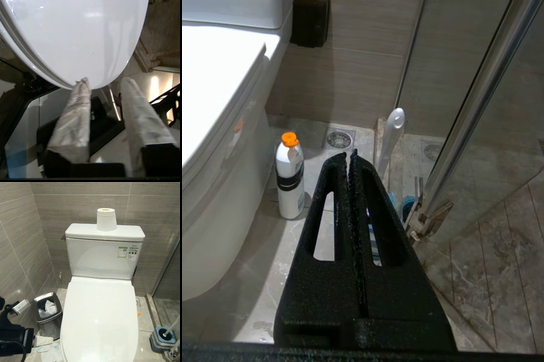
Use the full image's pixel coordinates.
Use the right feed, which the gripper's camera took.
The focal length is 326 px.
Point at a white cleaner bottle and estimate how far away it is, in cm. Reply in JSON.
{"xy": [289, 176], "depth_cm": 68.9}
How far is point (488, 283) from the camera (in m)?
0.640
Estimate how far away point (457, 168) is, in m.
0.370
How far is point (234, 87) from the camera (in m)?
0.457
